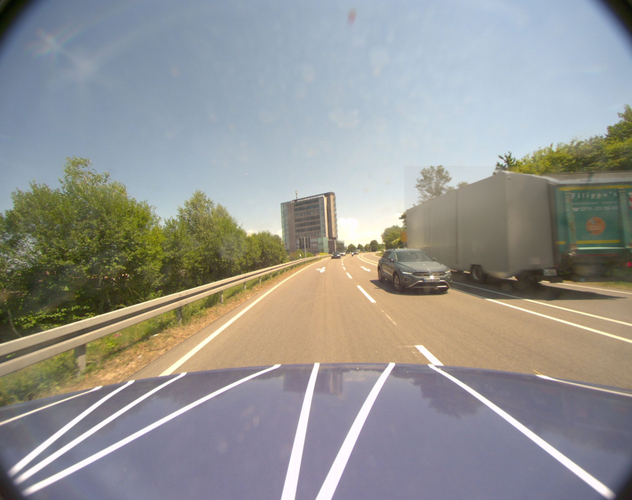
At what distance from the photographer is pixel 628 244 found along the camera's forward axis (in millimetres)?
4904

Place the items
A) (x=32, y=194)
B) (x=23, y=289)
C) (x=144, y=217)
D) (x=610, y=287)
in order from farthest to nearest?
(x=144, y=217)
(x=32, y=194)
(x=23, y=289)
(x=610, y=287)

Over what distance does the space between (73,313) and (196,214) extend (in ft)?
41.8

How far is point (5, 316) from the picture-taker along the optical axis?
9887mm

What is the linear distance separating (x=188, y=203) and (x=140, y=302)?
1071cm

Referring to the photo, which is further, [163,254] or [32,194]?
[163,254]

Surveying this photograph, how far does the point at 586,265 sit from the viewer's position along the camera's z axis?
17.2 feet

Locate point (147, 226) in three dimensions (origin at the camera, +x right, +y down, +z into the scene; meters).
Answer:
(-11.40, -1.74, 14.94)

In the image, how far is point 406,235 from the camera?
37199 mm

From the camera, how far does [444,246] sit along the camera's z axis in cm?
1147

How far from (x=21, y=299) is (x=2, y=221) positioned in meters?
3.54

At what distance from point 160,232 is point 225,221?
11313 mm

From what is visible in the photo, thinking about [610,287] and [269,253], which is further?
[269,253]

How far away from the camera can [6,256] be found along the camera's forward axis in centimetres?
952

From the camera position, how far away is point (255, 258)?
32.9 metres

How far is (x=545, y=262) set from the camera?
624cm

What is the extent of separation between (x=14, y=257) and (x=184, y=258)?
9274 millimetres

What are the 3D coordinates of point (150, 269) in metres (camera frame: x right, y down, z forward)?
(-10.54, 1.05, 14.02)

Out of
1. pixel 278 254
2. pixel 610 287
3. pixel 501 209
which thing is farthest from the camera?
pixel 278 254

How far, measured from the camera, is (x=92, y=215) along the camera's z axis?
1207 centimetres

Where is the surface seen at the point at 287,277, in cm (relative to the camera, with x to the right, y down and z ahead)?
(-198, 165, 1468)

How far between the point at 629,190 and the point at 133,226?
2012 centimetres

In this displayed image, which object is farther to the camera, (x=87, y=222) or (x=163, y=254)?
(x=163, y=254)
